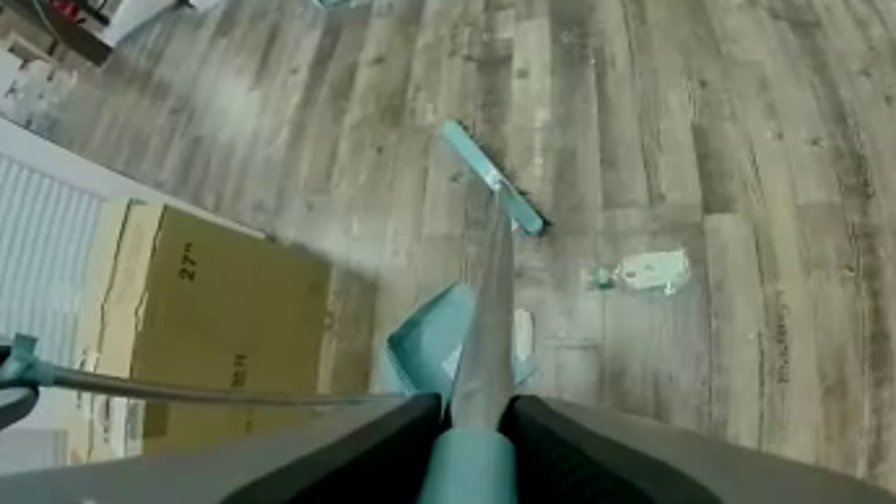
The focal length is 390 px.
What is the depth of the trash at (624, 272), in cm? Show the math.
True size ≈ 18.7 cm
Opposite edges: (588, 272), (689, 272)
Apparent size = 689 - 588 = 101 px
Distance = focal length · true size / apparent size = 390 · 18.7 / 101 = 72.2 cm
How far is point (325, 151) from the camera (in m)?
1.055
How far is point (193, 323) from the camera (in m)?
0.553
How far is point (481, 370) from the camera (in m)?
0.117
